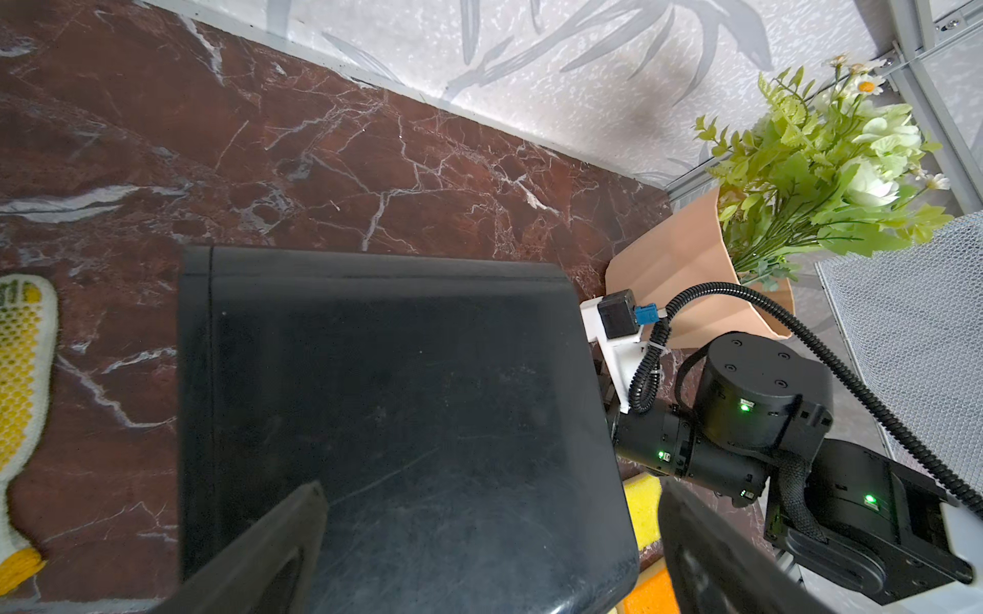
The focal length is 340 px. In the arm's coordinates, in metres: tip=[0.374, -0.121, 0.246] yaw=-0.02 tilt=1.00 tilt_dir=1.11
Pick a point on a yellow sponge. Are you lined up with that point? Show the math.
Yellow sponge: at (643, 489)
Going straight down, the gripper lands at: (420, 489)
Offset right in the image ~ 0.383 m
Offset up in the image ~ -0.025 m
Image right, in the arm's axes = (cos(yaw), sin(yaw)) = (cos(-0.02), sin(-0.02)) = (1.000, -0.020)
Image up, in the arm's axes = (-sin(yaw), cos(yaw)) = (0.020, 1.000)
Move = offset right * image right + offset up * image up = 0.383 * (1.000, -0.020) + (-0.025) * (0.020, 1.000) = (0.383, -0.033) m
Target = tip + move = (0.374, -0.121) + (0.383, -0.033) = (0.757, -0.154) m
Distance to move = sqrt(0.383**2 + (-0.033)**2) = 0.384 m
Lined up (within 0.02 m)? 0.384 >= 0.02, so no
